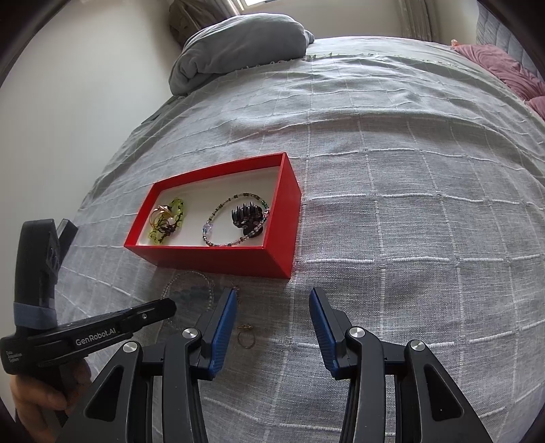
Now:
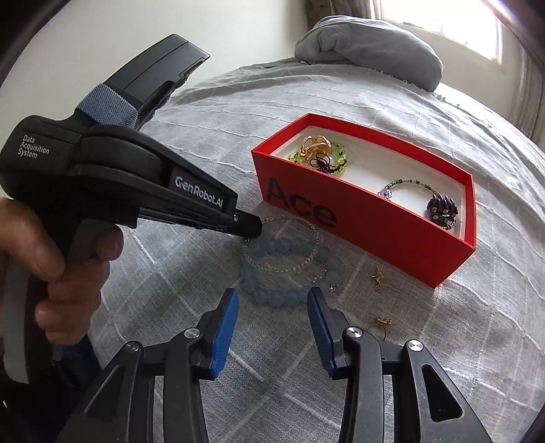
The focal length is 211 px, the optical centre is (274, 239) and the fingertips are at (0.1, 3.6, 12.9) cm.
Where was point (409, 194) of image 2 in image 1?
[228, 215]
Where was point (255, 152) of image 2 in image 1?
[127, 245]
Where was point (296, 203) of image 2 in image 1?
[170, 264]
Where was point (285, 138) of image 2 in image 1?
[144, 219]
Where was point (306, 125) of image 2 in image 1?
[157, 194]
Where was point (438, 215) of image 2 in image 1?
[242, 226]
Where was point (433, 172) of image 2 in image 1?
[253, 174]
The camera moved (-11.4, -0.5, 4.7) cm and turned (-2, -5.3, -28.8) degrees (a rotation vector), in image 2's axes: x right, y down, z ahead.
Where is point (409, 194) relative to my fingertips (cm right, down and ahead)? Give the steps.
Match in image 1: (228, 215)
Lens distortion: too large to triangulate
Depth by eye ≈ 13.4 cm
Right of the camera ≈ 10.3 cm
Down from the camera ≈ -3.4 cm
From the fingertips = (right, down, depth) − fingertips = (10.3, -3.4, 13.4) − (0.1, 3.6, 12.9) = (10.2, -7.0, 0.5) cm
If I closed now, would that point be between the fingertips? no
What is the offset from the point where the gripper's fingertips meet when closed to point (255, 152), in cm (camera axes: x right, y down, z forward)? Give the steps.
Match in image 1: (127, 245)
Lens distortion: too large to triangulate
Depth by eye ≈ 15.7 cm
Right of the camera ≈ -1.5 cm
Down from the camera ≈ -6.9 cm
From the fingertips = (right, down, depth) − fingertips = (-1.5, -6.9, 15.7) − (0.1, 3.6, 12.9) = (-1.6, -10.5, 2.8) cm
If I closed now, would that point be between the fingertips? no
